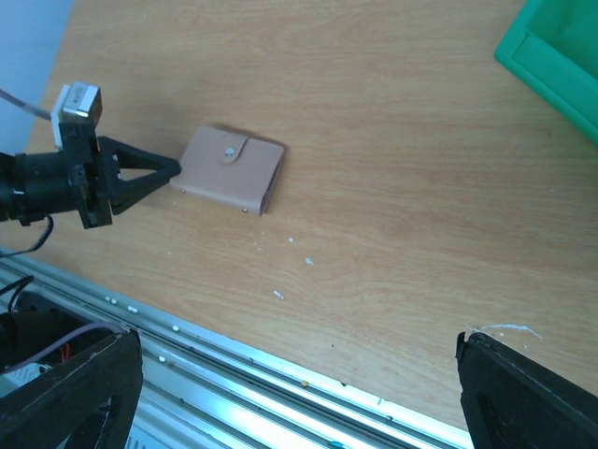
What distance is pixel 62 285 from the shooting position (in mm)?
505

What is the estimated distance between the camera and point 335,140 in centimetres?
36.8

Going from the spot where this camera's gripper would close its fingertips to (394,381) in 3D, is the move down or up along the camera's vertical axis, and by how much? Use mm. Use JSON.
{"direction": "down", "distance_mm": 98}

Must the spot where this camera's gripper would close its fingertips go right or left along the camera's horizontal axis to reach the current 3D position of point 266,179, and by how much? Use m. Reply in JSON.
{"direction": "left", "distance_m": 0.030}

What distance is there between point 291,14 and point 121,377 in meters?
0.440

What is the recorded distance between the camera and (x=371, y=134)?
35.3 cm

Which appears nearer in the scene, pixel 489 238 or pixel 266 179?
pixel 489 238

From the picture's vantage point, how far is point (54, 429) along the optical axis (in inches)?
2.46

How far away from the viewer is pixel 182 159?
402 millimetres

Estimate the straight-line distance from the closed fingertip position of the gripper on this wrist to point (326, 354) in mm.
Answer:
253

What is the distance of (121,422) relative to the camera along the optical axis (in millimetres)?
84

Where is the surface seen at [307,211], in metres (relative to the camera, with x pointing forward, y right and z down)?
(0.366, 0.011, -0.010)

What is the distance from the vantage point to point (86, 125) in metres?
0.334

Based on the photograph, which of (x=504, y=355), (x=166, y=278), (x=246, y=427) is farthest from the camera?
(x=166, y=278)

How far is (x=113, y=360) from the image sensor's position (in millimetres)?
81

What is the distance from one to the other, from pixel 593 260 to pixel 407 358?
6.08 inches

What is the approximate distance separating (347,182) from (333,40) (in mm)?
162

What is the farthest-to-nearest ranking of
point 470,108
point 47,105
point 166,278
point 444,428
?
point 47,105 → point 166,278 → point 470,108 → point 444,428

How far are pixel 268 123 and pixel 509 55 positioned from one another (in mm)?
234

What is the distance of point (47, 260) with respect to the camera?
1.735 feet

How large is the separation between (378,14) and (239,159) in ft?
0.679

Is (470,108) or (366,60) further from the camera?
(366,60)

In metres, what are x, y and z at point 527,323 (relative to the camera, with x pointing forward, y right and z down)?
(0.272, 0.173, 0.076)

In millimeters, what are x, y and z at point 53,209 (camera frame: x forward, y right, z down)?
(326, -218, -11)

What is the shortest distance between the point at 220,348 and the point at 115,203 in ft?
0.588

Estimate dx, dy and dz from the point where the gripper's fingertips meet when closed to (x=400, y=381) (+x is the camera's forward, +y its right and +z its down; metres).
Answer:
(0.206, 0.085, 0.098)

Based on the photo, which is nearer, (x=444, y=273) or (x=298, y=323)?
(x=444, y=273)
